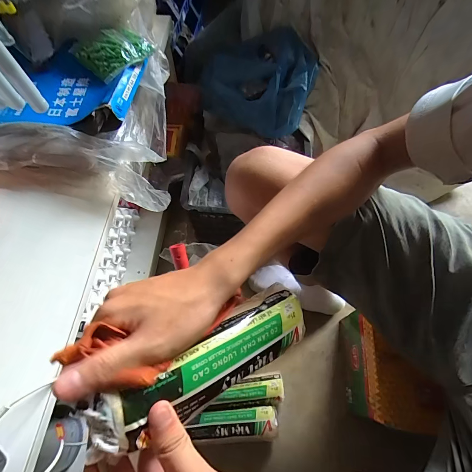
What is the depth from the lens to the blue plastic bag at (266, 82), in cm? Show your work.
Edge pixels: (198, 82), (315, 82)
Real size across the line of sight ≈ 29.9 cm
Size in the image = 315 − 198 = 117 px
Focal length ≈ 290 px
Depth = focal length × real size ÷ size in the image = 290 × 29.9 ÷ 117 = 74.1 cm
